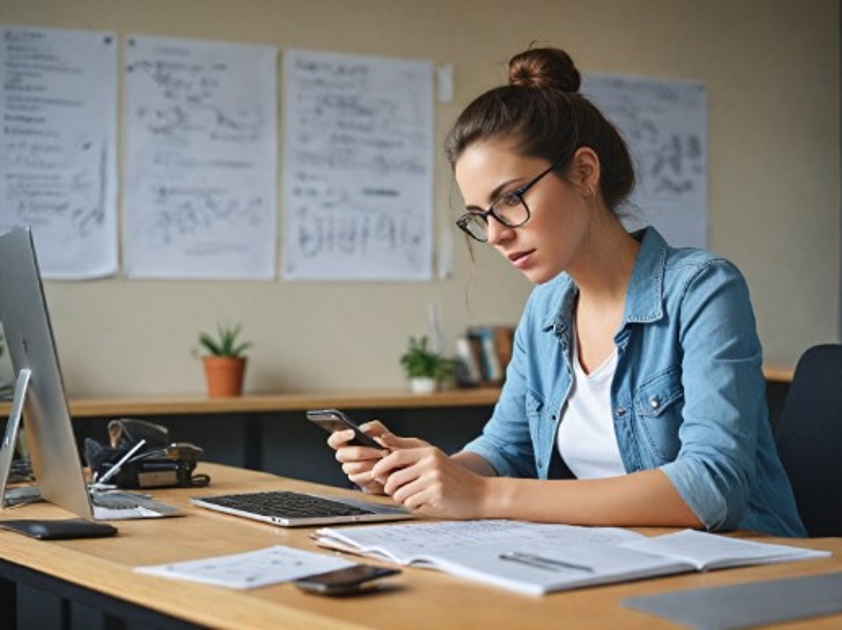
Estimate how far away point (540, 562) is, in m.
1.356
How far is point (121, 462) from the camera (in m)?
2.213
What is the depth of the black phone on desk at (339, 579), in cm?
124.3
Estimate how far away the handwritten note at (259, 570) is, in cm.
137.3
